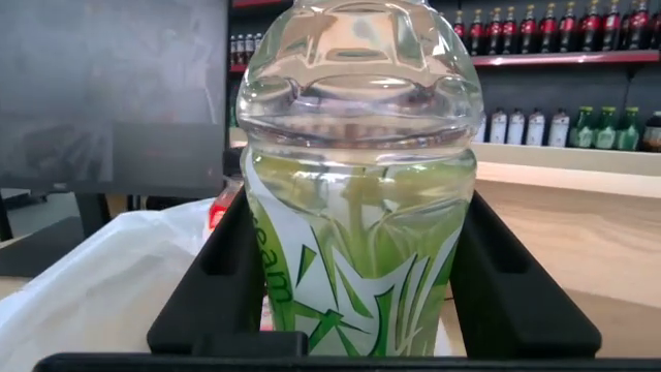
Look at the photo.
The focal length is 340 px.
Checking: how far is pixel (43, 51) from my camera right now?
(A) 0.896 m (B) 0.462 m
B
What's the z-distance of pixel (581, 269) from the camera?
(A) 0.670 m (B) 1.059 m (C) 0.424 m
C
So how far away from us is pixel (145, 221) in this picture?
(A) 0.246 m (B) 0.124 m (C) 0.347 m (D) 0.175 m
A
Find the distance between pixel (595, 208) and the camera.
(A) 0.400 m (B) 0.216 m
A
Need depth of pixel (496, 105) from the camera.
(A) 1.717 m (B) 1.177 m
A
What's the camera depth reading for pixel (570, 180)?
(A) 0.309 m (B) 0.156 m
A
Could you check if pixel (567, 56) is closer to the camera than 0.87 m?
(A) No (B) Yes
A
